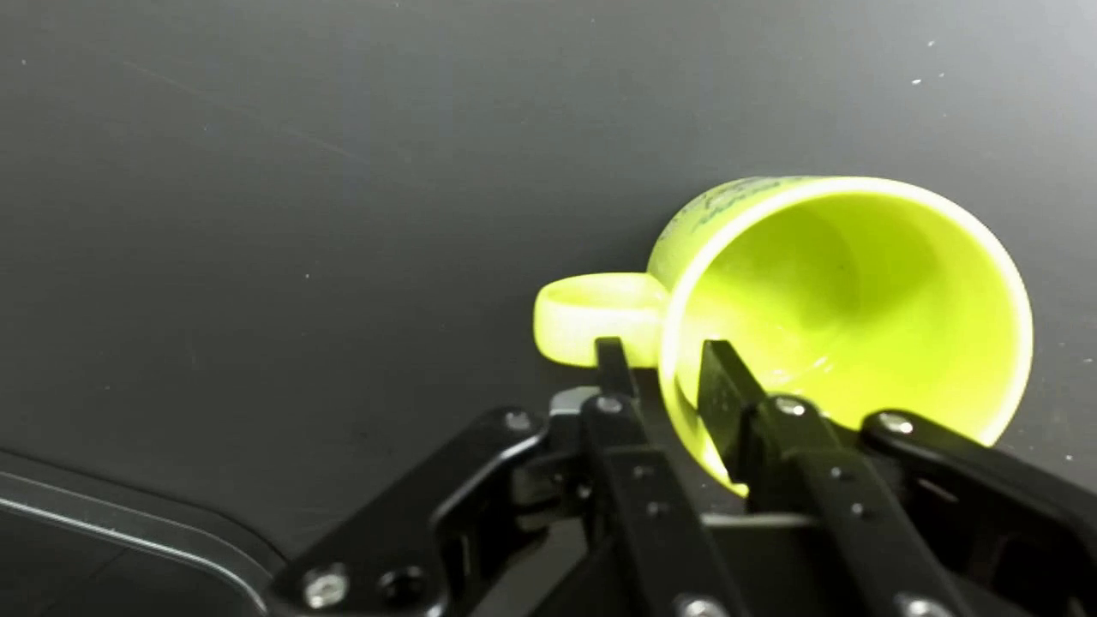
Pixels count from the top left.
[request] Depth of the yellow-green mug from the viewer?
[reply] approximately 22.5 centimetres
